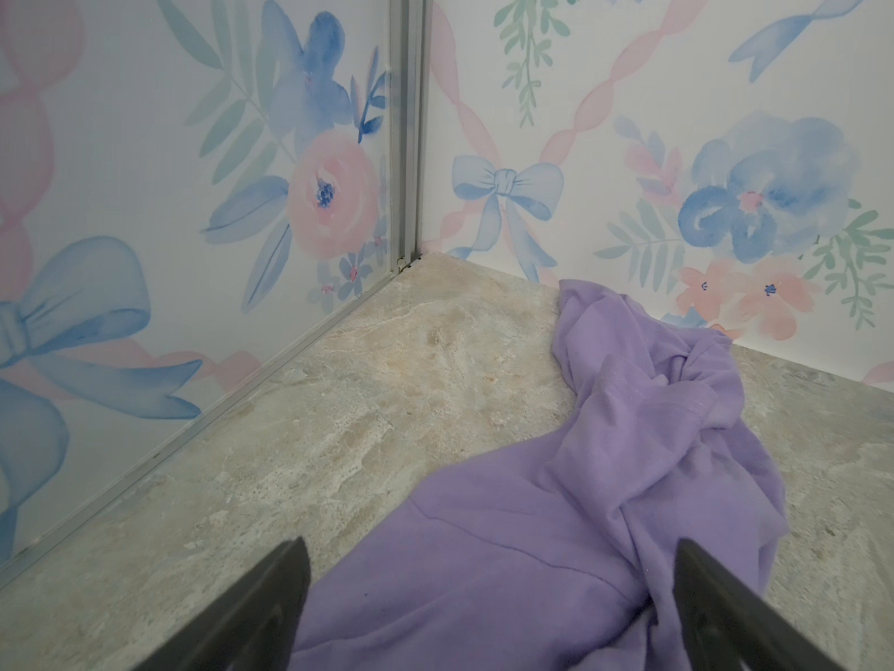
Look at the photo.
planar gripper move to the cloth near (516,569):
Right: 0.7 inches / down: 4.2 inches.
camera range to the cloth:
8.1 inches.
